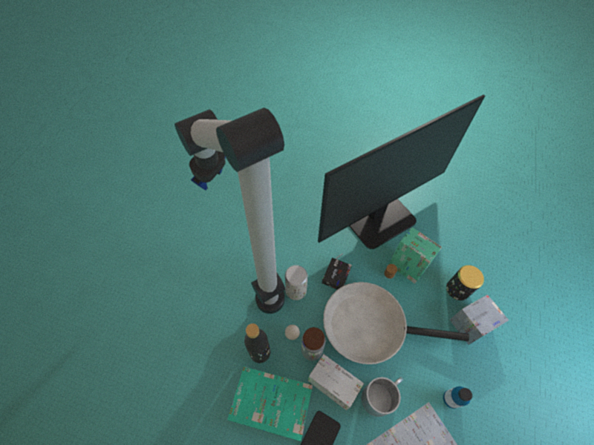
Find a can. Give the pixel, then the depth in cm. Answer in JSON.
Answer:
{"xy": [295, 282], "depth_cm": 104.1}

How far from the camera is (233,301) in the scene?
3.730ft

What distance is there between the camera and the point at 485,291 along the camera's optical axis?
1159 millimetres

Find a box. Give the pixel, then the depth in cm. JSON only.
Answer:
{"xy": [479, 318], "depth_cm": 101.1}

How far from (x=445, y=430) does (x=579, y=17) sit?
7.521 feet

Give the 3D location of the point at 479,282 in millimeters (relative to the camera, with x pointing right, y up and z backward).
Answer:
(526, -175, -1056)

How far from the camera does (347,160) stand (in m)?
1.447

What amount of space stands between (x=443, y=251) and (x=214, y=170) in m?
0.811

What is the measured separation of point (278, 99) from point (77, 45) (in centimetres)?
110.0

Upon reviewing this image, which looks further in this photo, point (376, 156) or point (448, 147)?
point (448, 147)

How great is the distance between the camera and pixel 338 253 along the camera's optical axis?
1.228 m

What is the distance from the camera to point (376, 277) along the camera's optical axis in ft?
3.881

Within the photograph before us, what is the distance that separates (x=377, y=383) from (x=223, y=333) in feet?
1.509

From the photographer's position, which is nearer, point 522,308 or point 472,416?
point 472,416

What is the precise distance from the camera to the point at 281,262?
1210 millimetres

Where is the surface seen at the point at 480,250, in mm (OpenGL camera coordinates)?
(619, -94, -1236)

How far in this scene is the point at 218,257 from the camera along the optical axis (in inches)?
47.92

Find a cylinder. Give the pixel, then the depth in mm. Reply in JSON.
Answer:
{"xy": [390, 271], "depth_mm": 1150}

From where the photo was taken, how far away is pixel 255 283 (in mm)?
1016

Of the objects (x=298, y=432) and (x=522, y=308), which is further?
(x=522, y=308)

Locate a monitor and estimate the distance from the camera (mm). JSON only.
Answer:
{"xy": [390, 179], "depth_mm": 1082}
